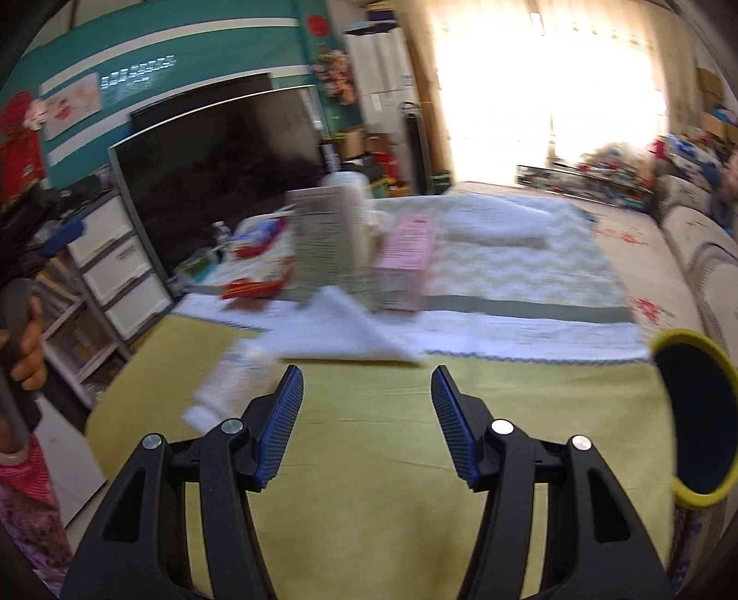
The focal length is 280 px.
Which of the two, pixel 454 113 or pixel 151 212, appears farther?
pixel 454 113

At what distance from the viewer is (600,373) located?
15.9cm

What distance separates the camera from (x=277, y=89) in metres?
1.429

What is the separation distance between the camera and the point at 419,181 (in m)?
2.327

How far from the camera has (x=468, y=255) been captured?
0.320 metres

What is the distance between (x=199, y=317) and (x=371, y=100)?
251.5 cm

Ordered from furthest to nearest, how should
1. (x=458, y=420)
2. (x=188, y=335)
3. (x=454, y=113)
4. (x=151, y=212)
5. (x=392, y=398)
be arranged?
(x=454, y=113), (x=151, y=212), (x=188, y=335), (x=392, y=398), (x=458, y=420)

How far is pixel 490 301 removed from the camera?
0.252m

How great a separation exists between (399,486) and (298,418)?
9.1 cm

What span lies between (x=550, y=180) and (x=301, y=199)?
2.464 metres

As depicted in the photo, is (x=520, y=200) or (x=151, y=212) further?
(x=151, y=212)

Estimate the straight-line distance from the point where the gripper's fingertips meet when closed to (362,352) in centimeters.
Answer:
9.4

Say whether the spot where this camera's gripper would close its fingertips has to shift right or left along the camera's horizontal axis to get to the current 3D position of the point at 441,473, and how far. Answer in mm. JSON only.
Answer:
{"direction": "right", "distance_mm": 44}

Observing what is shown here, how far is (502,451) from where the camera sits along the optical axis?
6.3 cm

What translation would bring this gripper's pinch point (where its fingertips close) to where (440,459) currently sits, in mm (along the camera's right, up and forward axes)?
(44, -60, 22)

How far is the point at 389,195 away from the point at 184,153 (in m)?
1.600

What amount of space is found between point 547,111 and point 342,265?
2.692m

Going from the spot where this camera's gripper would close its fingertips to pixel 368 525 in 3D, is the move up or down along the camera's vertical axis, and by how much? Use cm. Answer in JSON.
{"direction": "down", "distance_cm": 9.2}

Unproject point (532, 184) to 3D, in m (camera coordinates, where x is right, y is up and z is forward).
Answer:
(1.425, 1.007, 1.976)

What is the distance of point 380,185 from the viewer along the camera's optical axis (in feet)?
6.901

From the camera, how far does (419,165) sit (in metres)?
2.241

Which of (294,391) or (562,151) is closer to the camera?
(294,391)

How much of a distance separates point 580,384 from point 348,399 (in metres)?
0.179

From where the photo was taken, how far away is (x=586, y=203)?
1589 millimetres

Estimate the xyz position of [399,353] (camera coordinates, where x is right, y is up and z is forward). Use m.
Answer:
(0.025, -0.039, 0.212)

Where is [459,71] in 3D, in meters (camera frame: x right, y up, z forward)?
(0.871, 2.155, 1.890)

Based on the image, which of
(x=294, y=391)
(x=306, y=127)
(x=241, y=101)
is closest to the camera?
(x=294, y=391)
